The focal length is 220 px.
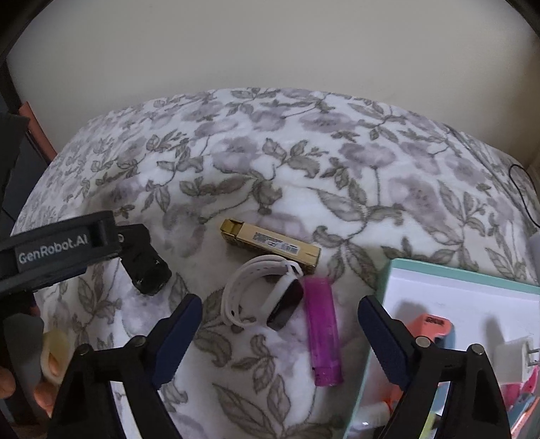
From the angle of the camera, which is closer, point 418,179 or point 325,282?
point 325,282

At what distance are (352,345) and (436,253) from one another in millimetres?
117

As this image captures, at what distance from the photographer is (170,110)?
36.5cm

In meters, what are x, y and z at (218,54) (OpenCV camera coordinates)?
(-0.104, -0.330, 0.334)

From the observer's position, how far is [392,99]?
30.6 centimetres

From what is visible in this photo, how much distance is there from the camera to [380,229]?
177 mm

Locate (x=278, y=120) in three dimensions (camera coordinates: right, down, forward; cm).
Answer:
(1.1, -14.0, 28.5)

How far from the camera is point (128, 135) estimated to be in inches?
13.61

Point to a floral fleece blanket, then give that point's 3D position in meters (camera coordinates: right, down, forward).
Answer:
(274, 156), at (0.005, -0.072, 0.241)

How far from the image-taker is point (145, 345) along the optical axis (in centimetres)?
6.4

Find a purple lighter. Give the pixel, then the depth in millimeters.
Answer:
[324,333], 133 millimeters

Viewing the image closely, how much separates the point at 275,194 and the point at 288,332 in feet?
0.405

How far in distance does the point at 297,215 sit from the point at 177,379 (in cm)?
17.7

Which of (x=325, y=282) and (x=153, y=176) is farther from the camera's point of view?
(x=153, y=176)

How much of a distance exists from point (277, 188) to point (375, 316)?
0.497 ft

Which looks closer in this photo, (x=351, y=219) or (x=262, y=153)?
(x=351, y=219)

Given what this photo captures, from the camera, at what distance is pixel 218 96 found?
358mm

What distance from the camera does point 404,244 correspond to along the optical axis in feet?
0.550

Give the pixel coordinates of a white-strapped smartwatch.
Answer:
(264, 298)

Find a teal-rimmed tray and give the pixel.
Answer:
(388, 287)

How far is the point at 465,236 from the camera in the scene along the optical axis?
0.160m
